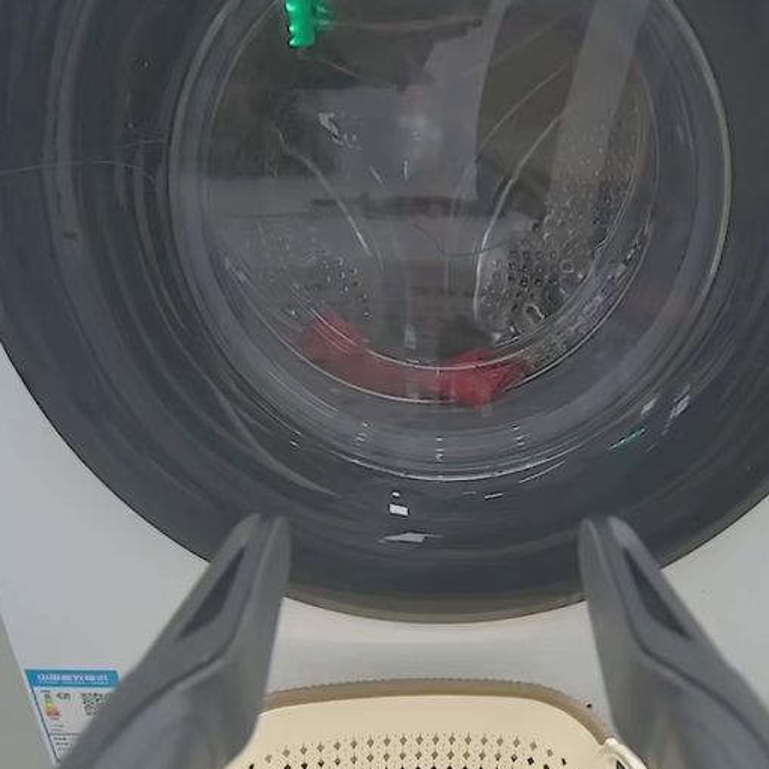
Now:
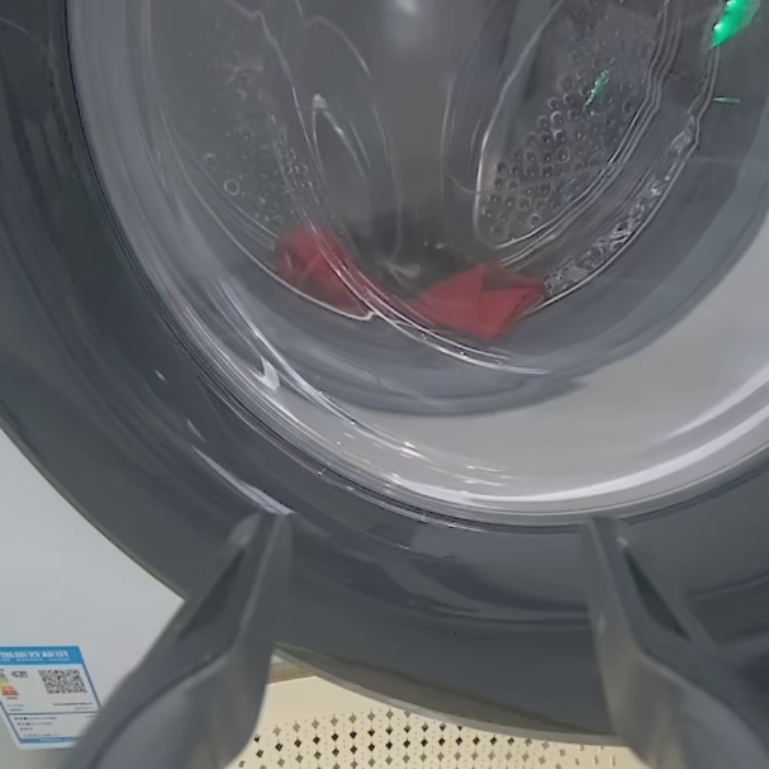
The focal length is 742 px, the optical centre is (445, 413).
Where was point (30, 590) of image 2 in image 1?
[82, 618]
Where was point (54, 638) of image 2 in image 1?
[97, 663]
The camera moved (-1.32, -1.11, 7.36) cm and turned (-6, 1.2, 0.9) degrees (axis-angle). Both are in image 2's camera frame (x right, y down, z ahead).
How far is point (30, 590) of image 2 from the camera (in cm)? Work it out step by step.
In image 1: (82, 618)
Lens distortion: small
Without the rotation = (82, 618) rotated by (6, -1.2, -0.9) degrees = (74, 544)
Parallax in y = 544 - 590 = -46 px
Pixels from centre = 544 - 413 = 131 px
Depth = (focal length · move down - pixels from centre · move ahead) / parallax = (742 · (-1.11) - 131 · 7.36) / (-46) = (-823.62 - 964.16) / (-46) = -1787.78 / (-46) = 38.9 cm
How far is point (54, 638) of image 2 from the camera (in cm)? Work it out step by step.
In image 1: (97, 663)
Lens distortion: small
Without the rotation = (97, 663) rotated by (6, -1.2, -0.9) degrees = (92, 587)
Parallax in y = 587 - 638 = -51 px
Pixels from centre = 587 - 413 = 174 px
Depth = (focal length · move down - pixels from centre · move ahead) / parallax = (742 · (-1.11) - 174 · 7.36) / (-51) = (-823.62 - 1280.64) / (-51) = -2104.26 / (-51) = 41.3 cm
